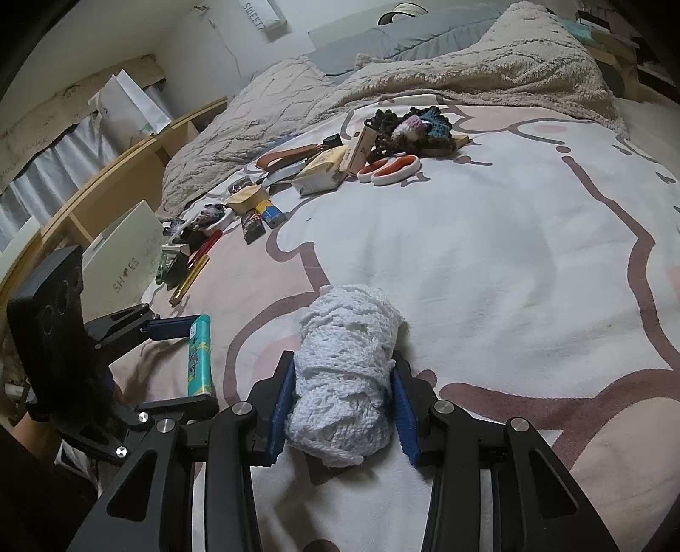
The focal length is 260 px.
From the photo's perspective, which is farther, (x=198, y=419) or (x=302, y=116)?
(x=302, y=116)

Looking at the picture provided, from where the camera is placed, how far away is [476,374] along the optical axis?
88 millimetres

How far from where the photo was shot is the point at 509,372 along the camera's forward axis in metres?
0.081

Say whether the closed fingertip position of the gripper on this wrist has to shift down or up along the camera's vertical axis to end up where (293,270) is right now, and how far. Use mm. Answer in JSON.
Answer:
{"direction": "up", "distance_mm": 53}

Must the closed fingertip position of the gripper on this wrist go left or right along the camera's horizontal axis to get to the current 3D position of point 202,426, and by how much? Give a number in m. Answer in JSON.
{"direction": "left", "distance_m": 0.047}

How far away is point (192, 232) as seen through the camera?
1.124 feet

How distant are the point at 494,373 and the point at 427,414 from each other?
0.034 meters

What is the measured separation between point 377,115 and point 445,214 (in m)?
0.172

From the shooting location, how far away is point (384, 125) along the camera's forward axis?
0.777ft

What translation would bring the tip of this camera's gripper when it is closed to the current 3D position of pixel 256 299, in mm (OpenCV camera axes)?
(-63, -32, 54)

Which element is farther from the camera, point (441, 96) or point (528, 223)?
point (441, 96)

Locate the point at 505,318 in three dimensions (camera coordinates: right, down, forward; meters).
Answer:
(0.069, 0.011, 0.096)

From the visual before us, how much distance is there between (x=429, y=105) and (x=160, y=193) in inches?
47.26

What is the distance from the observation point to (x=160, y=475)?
1.69 inches

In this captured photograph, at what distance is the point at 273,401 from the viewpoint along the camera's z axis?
0.080 meters

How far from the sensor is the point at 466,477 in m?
0.046

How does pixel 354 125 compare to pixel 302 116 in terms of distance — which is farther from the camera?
pixel 302 116

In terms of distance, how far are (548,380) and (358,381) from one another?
71 mm

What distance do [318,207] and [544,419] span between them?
0.237 m

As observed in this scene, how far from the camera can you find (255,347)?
15.0 centimetres

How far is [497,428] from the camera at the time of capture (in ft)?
0.213

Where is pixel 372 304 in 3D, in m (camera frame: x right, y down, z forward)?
(0.012, 0.004, 0.108)

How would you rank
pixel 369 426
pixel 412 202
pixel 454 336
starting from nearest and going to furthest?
1. pixel 369 426
2. pixel 454 336
3. pixel 412 202

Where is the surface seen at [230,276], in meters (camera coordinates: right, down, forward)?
(-0.105, -0.016, 0.232)

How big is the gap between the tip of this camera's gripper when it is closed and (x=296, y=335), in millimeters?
32

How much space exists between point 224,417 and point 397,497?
64 millimetres

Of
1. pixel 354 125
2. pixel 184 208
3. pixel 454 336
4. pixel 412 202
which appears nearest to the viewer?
pixel 454 336
